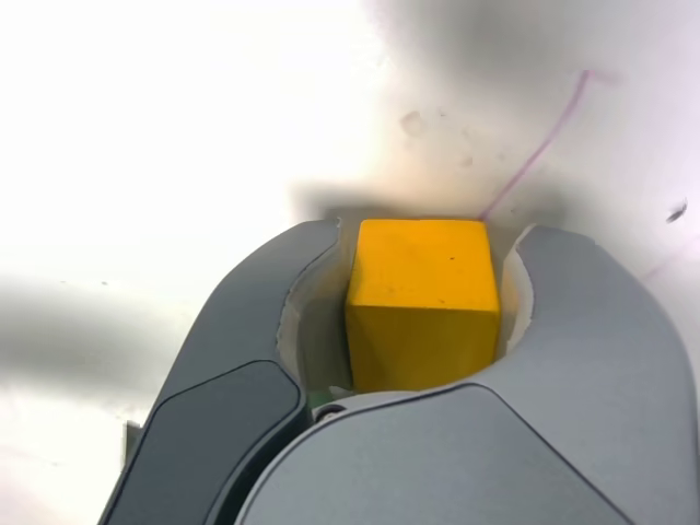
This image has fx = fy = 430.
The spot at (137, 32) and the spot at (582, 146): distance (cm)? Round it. 13 centimetres
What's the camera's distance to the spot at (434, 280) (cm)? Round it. 11 centimetres
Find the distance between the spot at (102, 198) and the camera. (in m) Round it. 0.16 metres
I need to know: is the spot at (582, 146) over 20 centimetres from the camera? No
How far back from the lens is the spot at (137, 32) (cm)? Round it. 12 centimetres
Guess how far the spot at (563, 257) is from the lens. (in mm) 87 millimetres
